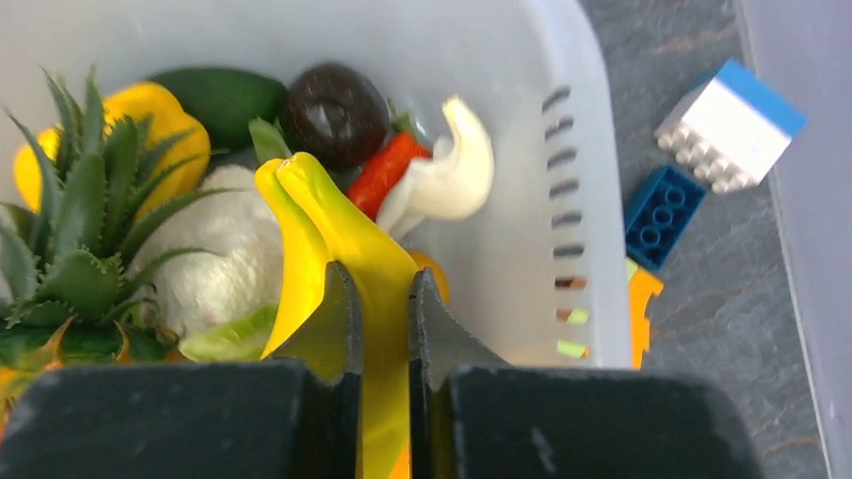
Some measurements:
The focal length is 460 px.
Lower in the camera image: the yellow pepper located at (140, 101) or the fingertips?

the fingertips

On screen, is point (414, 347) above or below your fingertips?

below

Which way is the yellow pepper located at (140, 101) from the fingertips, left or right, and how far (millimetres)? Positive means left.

+117

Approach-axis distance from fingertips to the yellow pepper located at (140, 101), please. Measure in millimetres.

99

